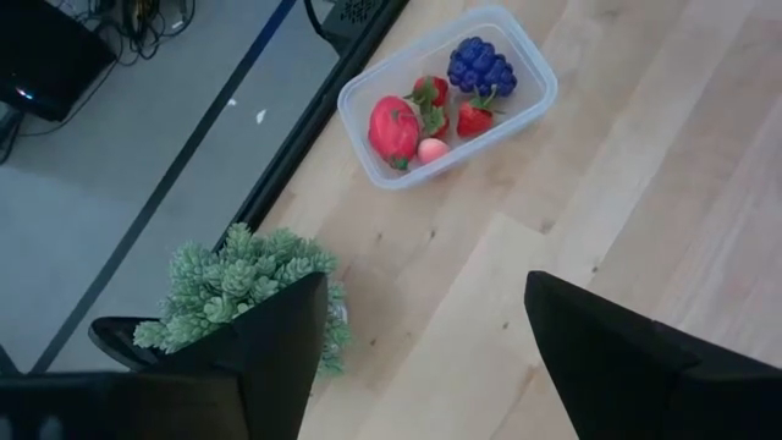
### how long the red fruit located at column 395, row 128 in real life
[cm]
6.5 cm.

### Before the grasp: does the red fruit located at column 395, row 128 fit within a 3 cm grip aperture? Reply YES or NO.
NO.

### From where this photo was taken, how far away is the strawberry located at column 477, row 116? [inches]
13.7 in.

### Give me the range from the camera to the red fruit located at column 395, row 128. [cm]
35.0 cm.

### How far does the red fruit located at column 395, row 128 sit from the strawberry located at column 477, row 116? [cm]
7.3 cm.

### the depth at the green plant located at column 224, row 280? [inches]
10.3 in.

